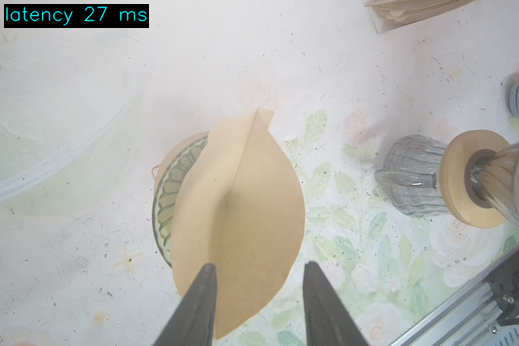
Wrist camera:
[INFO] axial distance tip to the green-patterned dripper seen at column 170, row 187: 6.6 centimeters
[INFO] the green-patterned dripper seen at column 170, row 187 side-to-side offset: left 5.5 centimeters
